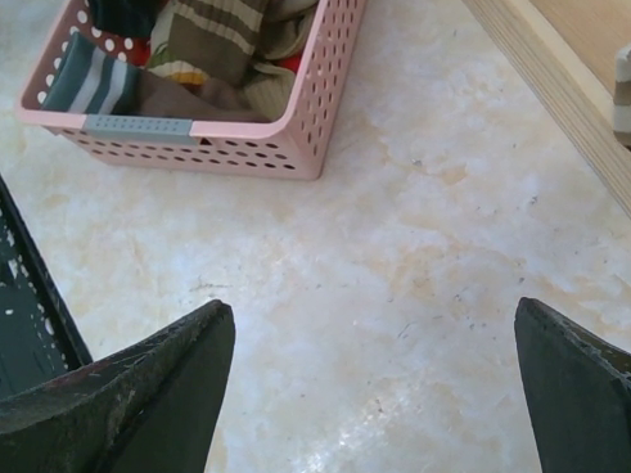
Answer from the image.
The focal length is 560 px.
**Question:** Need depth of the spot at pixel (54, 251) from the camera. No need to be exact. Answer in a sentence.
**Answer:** The spot at pixel (54, 251) is at a depth of 46 cm.

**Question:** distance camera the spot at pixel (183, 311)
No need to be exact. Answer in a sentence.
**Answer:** The range from the camera to the spot at pixel (183, 311) is 40 cm.

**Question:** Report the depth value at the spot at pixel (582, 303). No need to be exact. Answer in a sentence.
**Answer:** Relative to the camera, the spot at pixel (582, 303) sits at a depth of 32 cm.

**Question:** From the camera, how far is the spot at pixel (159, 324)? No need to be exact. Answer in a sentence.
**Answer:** From where the picture was taken, the spot at pixel (159, 324) is about 40 cm away.

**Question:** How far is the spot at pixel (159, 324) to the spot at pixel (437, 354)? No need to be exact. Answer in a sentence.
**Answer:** A straight line from the spot at pixel (159, 324) to the spot at pixel (437, 354) would be 20 cm long.

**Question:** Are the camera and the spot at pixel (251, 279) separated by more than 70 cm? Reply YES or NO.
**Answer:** NO

